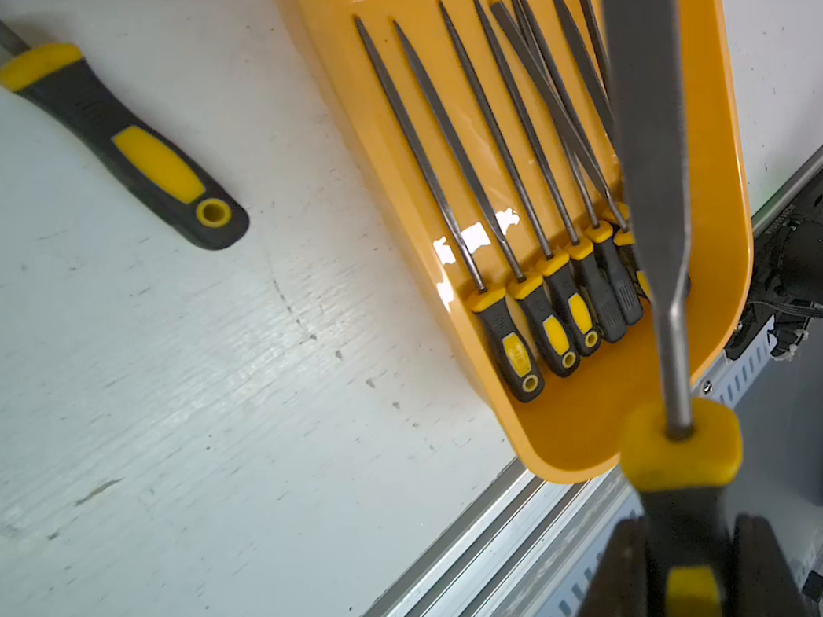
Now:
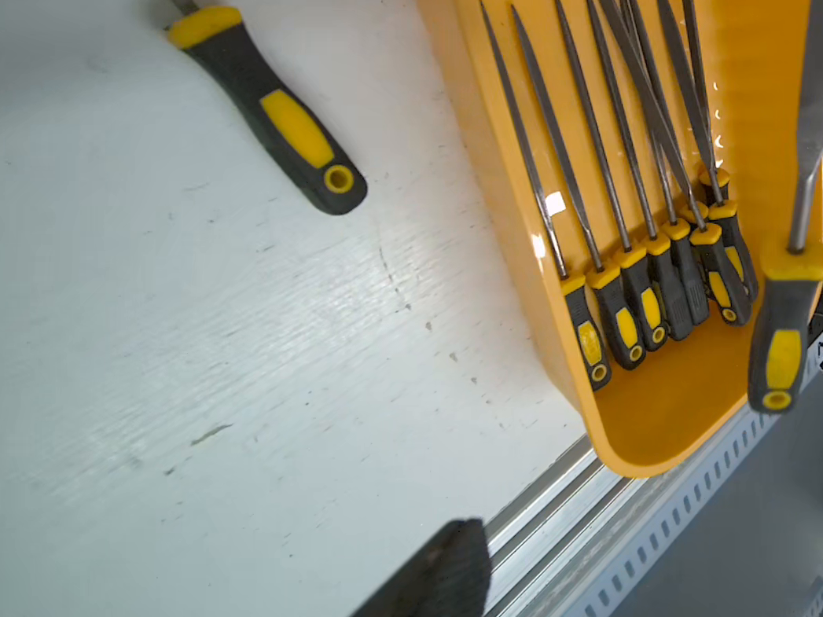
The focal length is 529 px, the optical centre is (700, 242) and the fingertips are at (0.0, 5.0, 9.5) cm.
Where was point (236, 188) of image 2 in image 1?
[99, 232]
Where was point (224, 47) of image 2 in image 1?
[63, 86]
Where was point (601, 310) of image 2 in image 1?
[527, 321]
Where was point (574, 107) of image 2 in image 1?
[475, 119]
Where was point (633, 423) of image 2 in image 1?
[570, 430]
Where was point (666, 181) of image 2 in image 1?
[583, 185]
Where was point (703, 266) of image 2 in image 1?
[631, 266]
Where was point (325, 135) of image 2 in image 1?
[193, 169]
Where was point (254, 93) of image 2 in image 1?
[104, 131]
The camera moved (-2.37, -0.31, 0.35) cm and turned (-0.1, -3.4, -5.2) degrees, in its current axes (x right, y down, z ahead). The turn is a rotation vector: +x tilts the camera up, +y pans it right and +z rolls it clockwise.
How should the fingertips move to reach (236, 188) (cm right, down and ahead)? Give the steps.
Same point in image 1: (99, 232)
Lens distortion: small
Without the rotation = (99, 232) rotated by (0.1, 3.4, 5.2) degrees = (169, 182)
Disparity in x = 169 - 236 = -67 px
Pixels from centre = 169 - 700 = -531 px
Depth = (focal length * move right - pixels from centre * move ahead) / disparity = (529 * (-2.37) - (-531) * 0.35) / (-67) = (-1253.73 - (-185.85)) / (-67) = -1067.88 / (-67) = 15.9 cm
Right of the camera = (x - centre x) * depth / focal length = (236 - 700) * 15.9 / 529 = -13.9 cm
Down from the camera = (y - centre y) * depth / focal length = (188 - 242) * 15.9 / 529 = -1.6 cm
Offset = (right, down, depth) - fingertips = (-13.9, -1.6, 15.9) - (0.0, 5.0, 9.5) = (-13.9, -6.6, 6.4) cm
Between the fingers? no
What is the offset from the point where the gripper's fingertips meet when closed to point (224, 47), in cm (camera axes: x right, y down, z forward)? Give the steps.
Same point in image 1: (63, 86)
Lens distortion: small
Without the rotation = (63, 86) rotated by (0.1, 3.4, 5.2) degrees = (150, 43)
Disparity in x = 150 - 224 = -74 px
Pixels from centre = 150 - 700 = -550 px
Depth = (focal length * move right - pixels from centre * move ahead) / disparity = (529 * (-2.37) - (-550) * 0.35) / (-74) = (-1253.73 - (-192.5)) / (-74) = -1061.23 / (-74) = 14.3 cm
Right of the camera ≈ -12.9 cm
Down from the camera ≈ -5.0 cm
Offset = (right, down, depth) - fingertips = (-12.9, -5.0, 14.3) - (0.0, 5.0, 9.5) = (-12.9, -10.0, 4.8) cm
Between the fingers? no
